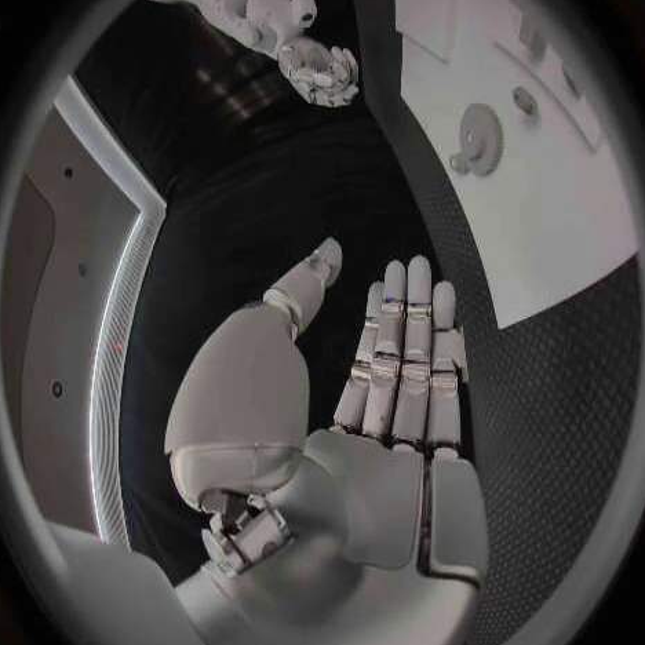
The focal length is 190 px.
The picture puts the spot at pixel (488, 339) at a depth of 18.3 cm.
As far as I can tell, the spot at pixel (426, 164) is 26.2 cm from the camera.
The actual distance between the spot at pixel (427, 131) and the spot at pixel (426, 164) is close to 5.8 cm.
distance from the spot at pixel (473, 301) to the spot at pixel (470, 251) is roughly 5.6 cm
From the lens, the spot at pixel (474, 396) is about 22.0 cm away.
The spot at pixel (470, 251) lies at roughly 19.9 cm from the camera.
